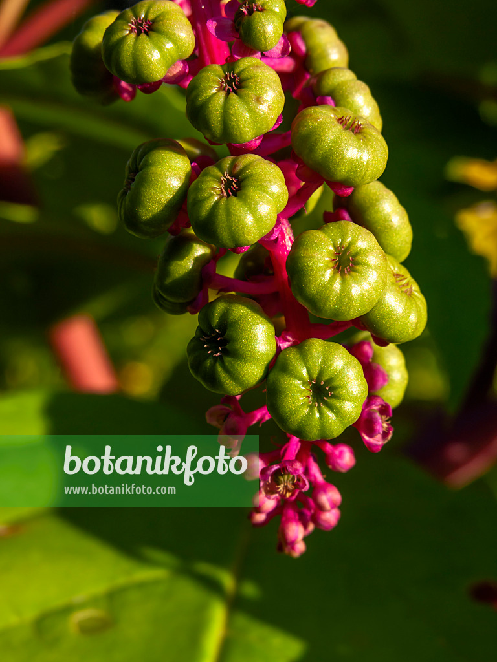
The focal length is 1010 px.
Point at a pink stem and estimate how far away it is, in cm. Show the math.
Pixel: (283, 284)
Edge pixels: (280, 216), (299, 337)
Span in pixels = sqrt((299 - 280)^2 + (337 - 216)^2) = 122 px
True span ≈ 1.0 cm
Distance from the camera = focal length * true span / span in pixels = 1010 * 1.0 / 122 = 8.3 cm
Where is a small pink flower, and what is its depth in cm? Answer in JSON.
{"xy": [375, 423], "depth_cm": 8.5}
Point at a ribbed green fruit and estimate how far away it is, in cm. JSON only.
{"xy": [315, 390], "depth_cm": 7.9}
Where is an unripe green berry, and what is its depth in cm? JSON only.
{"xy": [336, 270], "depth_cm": 7.8}
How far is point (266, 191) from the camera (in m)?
0.077
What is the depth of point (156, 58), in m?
0.080
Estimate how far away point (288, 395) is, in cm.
7.9
